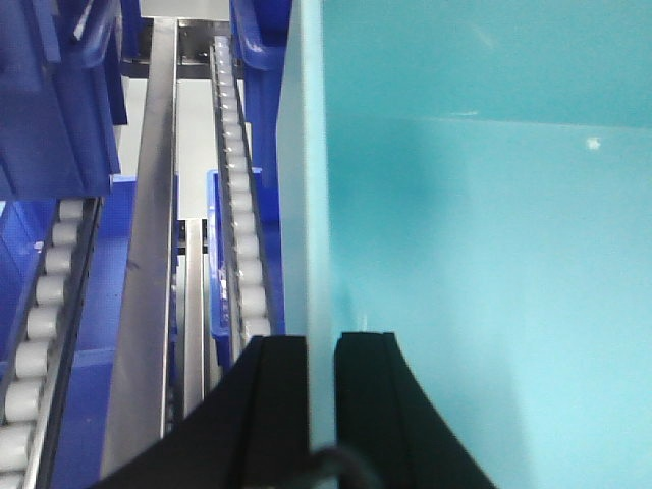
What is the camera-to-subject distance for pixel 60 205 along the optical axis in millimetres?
525

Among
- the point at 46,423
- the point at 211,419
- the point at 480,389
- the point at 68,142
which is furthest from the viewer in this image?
the point at 68,142

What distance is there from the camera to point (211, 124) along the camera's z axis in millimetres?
694

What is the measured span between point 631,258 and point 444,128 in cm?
9.5

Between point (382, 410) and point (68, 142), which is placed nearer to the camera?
point (382, 410)

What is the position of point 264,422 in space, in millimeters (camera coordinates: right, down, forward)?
(-8, 33, 83)

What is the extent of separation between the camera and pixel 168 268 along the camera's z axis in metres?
0.46

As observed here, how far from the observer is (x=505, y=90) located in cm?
22.5

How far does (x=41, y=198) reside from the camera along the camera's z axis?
1.698 feet

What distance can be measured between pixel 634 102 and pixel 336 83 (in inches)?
5.25

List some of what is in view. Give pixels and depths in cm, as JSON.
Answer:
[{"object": "big pale cyan-blue plastic bin", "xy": [489, 255], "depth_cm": 20.9}]

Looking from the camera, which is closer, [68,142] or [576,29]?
[576,29]

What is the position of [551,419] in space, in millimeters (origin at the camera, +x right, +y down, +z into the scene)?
(93, 77, 198)

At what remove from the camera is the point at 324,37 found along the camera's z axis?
0.23 m

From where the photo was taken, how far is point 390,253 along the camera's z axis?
0.696 feet

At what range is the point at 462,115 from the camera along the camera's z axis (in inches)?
9.06

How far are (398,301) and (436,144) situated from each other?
2.85 inches

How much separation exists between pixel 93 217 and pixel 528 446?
1.519ft
